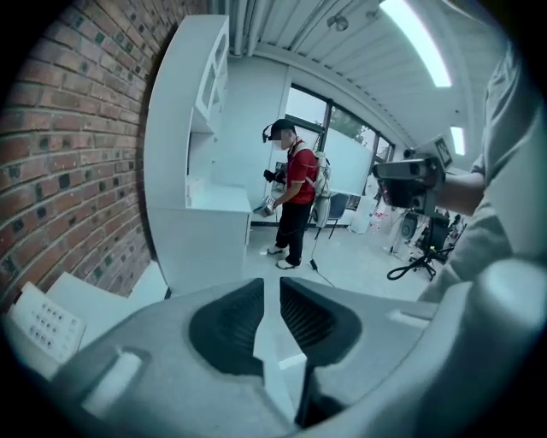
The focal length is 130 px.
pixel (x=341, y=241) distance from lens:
220.9 cm
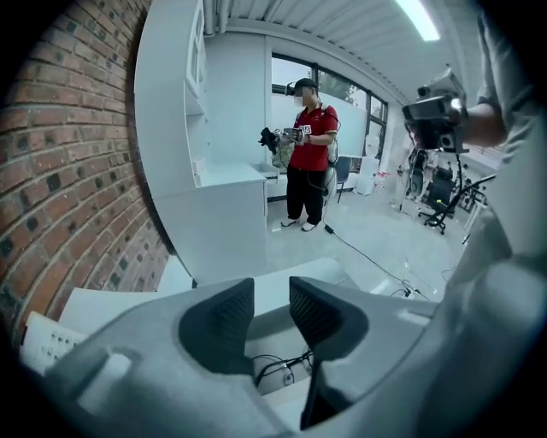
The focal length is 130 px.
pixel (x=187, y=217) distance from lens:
62.3 cm
